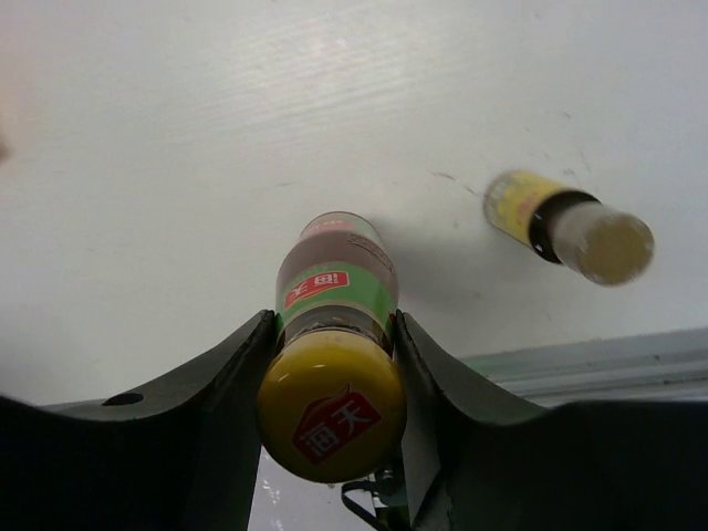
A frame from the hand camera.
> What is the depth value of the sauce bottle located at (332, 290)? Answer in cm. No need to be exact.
13 cm.
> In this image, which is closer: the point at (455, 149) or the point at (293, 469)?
The point at (293, 469).
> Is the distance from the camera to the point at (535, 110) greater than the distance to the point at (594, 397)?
Nope.
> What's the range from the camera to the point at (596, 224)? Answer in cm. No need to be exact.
16 cm.
